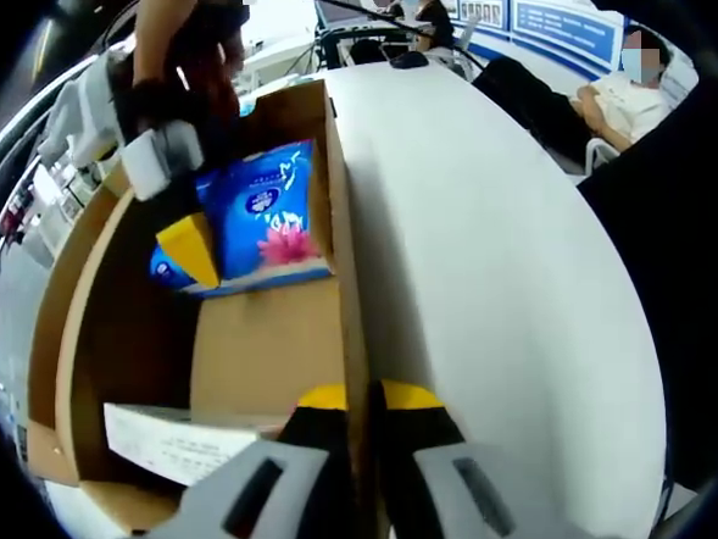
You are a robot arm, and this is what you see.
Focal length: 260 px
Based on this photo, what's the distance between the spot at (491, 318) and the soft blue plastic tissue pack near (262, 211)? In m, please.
0.147 metres.

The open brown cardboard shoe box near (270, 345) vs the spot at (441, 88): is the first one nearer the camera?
Yes.

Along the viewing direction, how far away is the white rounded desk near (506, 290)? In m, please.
0.147 metres.

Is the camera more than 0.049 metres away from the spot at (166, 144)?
Yes.

